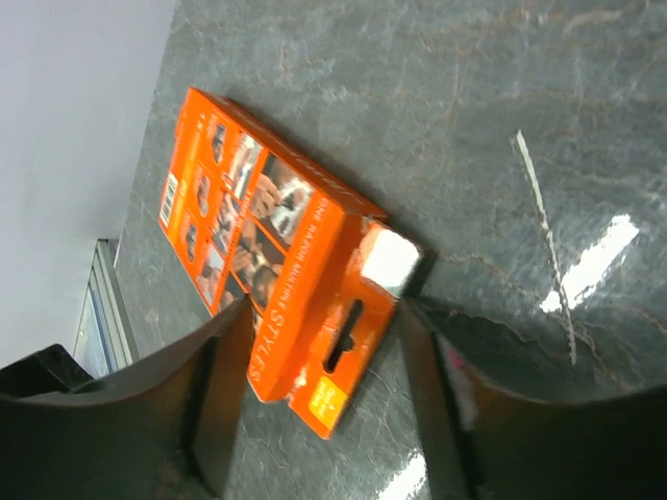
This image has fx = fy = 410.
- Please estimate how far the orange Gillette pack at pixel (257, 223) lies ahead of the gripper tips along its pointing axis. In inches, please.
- Approximately 2.0 inches
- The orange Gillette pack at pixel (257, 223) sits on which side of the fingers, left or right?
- Left
